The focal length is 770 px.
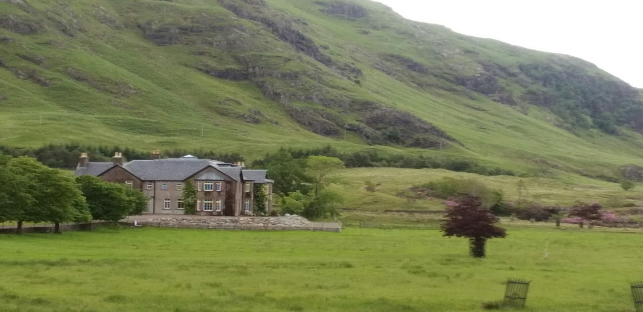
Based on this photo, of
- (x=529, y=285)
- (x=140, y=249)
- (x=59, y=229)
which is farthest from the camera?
(x=59, y=229)

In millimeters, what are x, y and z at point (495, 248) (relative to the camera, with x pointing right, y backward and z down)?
(14578, -64688, 7722)

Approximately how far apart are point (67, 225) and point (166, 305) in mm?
45374

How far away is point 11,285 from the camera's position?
3562 centimetres

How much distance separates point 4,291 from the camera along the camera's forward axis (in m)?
33.6

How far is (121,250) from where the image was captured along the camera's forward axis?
54.6 metres

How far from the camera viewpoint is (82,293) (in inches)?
1350

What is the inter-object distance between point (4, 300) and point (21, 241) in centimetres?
2914

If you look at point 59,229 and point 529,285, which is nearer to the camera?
point 529,285

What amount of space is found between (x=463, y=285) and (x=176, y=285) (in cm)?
1457

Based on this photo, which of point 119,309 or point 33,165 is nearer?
point 119,309

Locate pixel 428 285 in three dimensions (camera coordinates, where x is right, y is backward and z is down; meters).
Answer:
(5.49, -39.59, 6.64)

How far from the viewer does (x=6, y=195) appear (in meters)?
65.1

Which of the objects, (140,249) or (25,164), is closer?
(140,249)

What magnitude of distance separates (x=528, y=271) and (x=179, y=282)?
2140cm

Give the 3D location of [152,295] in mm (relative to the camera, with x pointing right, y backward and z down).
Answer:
(-7471, -34031, 6144)

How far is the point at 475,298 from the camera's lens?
3572 centimetres

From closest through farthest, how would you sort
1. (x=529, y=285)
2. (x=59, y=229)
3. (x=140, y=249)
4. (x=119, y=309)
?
(x=119, y=309) < (x=529, y=285) < (x=140, y=249) < (x=59, y=229)

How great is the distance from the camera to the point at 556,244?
233ft

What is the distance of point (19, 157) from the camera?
246 feet

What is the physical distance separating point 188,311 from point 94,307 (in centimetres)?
375

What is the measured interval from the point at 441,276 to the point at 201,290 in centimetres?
1427

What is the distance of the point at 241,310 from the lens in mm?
31453
